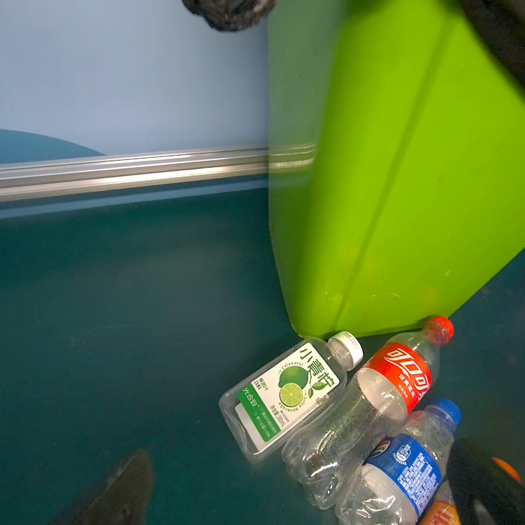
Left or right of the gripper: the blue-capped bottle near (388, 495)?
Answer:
right
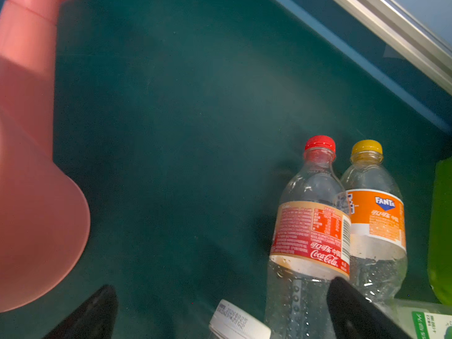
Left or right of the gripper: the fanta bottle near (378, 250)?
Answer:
right
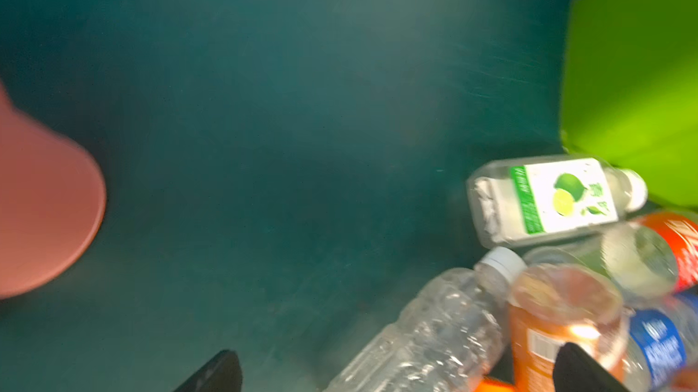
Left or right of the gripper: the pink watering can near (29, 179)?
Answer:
left
